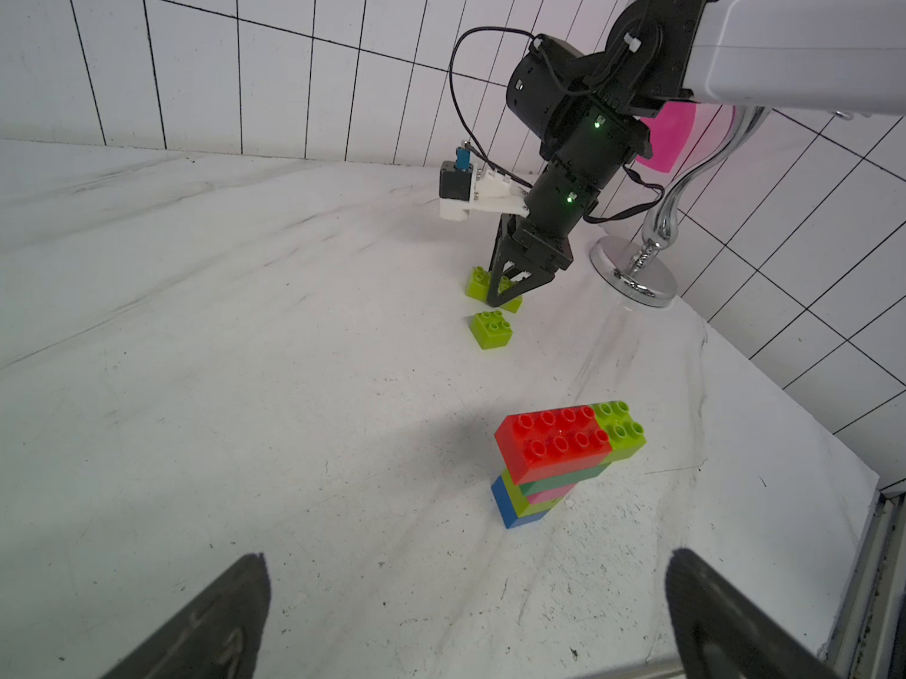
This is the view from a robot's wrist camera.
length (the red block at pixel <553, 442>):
0.066m.
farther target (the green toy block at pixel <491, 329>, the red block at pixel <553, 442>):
The green toy block.
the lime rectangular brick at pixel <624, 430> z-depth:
0.255m.
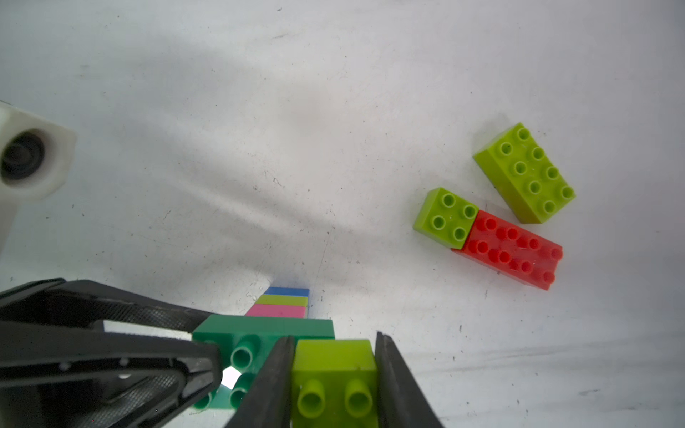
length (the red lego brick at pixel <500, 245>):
0.066m.
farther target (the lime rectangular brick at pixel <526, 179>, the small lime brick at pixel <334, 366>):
The lime rectangular brick.
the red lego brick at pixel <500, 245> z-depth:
0.169m.
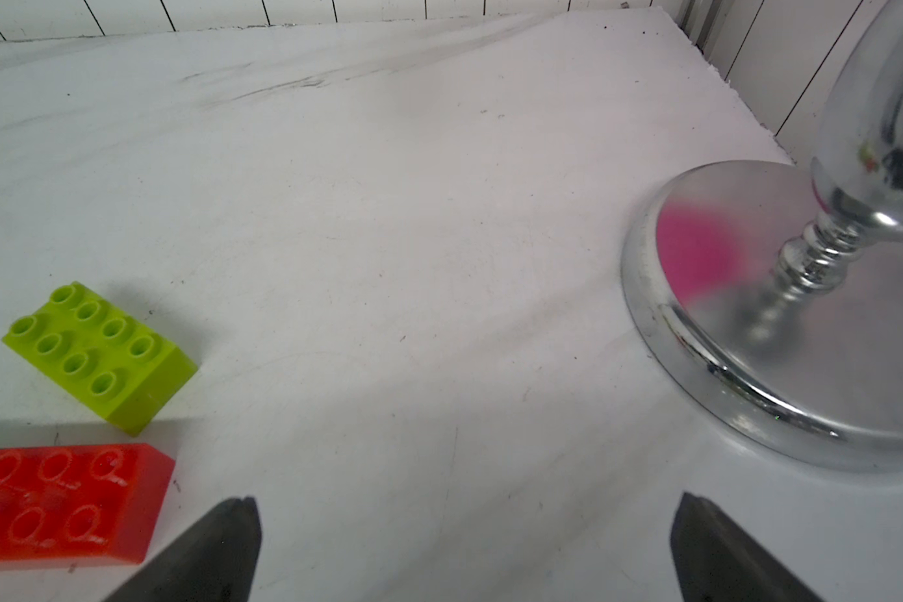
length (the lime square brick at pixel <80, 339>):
0.065m.
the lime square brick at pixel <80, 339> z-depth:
0.173m.
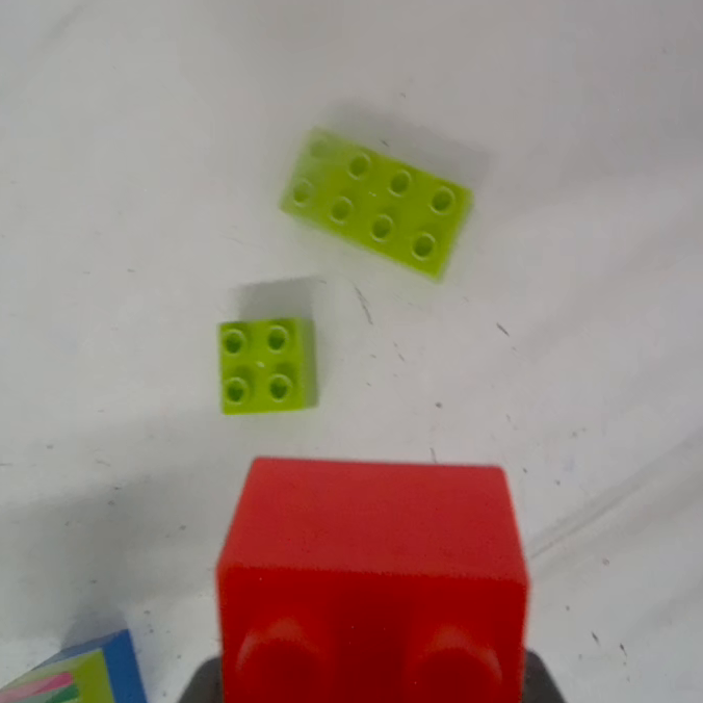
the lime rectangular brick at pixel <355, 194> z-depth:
0.253m.
